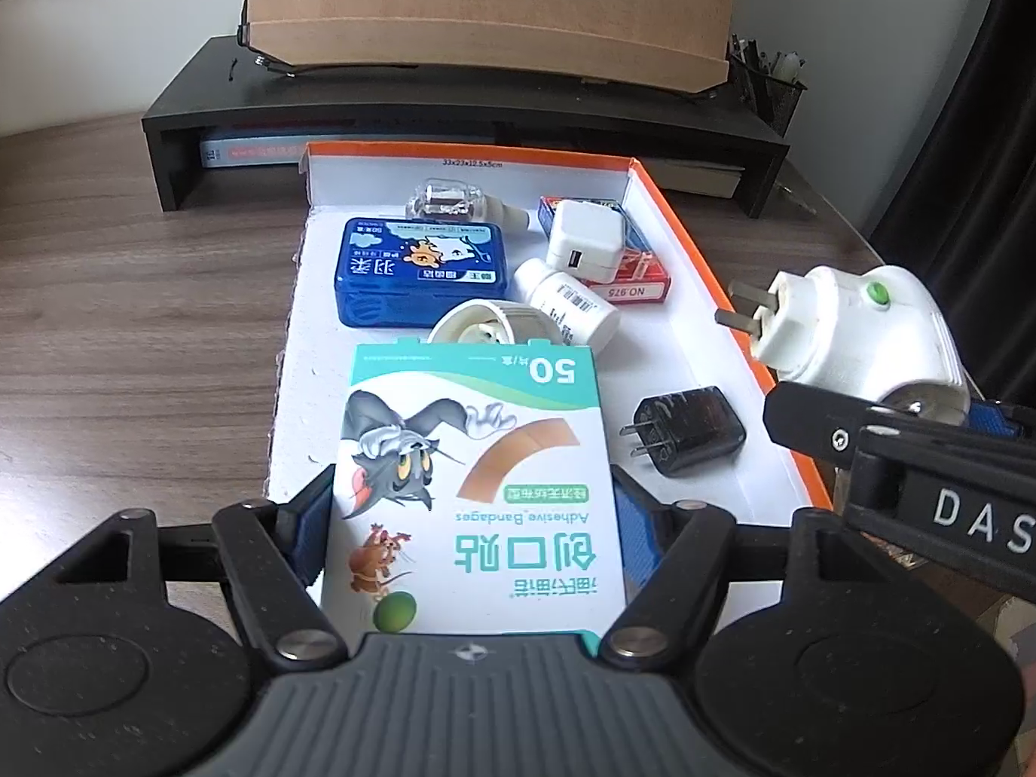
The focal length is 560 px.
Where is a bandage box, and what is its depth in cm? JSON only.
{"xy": [475, 490], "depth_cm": 12.7}
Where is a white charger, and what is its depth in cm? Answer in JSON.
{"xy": [584, 241], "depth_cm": 29.8}
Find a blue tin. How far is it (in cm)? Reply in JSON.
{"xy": [418, 275], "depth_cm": 28.2}
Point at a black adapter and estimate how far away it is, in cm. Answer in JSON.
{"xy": [689, 429], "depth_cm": 24.7}
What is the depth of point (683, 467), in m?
0.250
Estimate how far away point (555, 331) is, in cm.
24.9
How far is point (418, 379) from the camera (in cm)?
14.6
